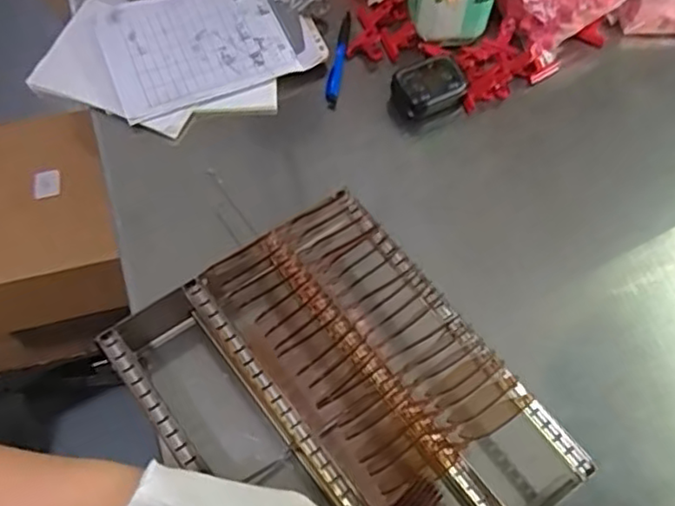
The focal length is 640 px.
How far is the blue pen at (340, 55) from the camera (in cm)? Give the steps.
Edges: (348, 11), (328, 108)
Real size parallel to the image plane ≈ 10.4 cm
Size in the image = √((348 − 328)² + (108 − 11)²) = 99 px
Distance from the camera = focal length × real size ÷ size in the image = 640 × 10.4 ÷ 99 = 67.2 cm
